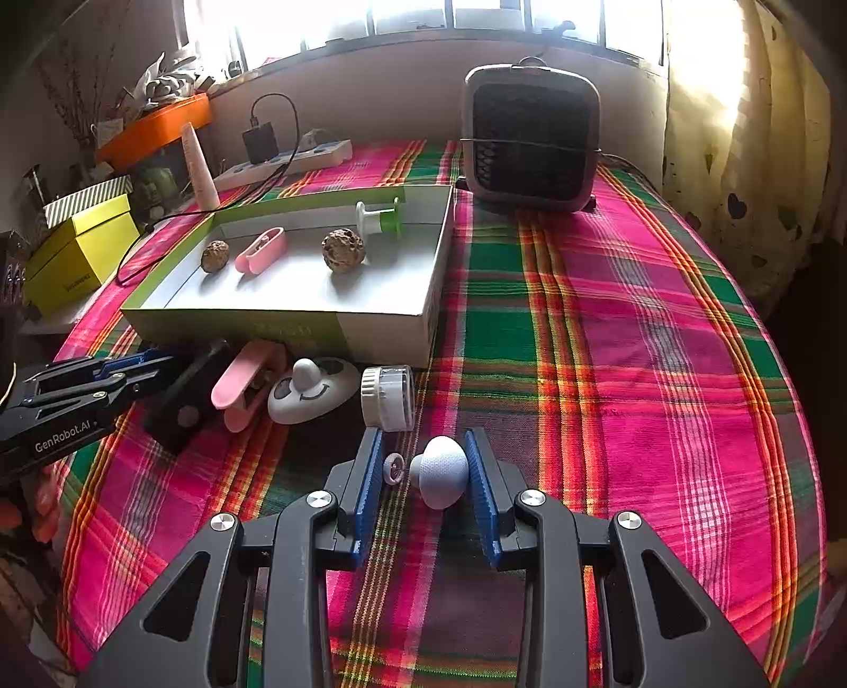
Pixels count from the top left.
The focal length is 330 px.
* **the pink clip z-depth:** 13.3 centimetres.
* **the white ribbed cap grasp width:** 2.1 centimetres.
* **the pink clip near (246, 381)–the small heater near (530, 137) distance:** 25.8 centimetres.
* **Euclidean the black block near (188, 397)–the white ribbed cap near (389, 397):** 10.7 centimetres.
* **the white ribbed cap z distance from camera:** 12.0 centimetres.
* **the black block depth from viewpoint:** 13.3 centimetres.
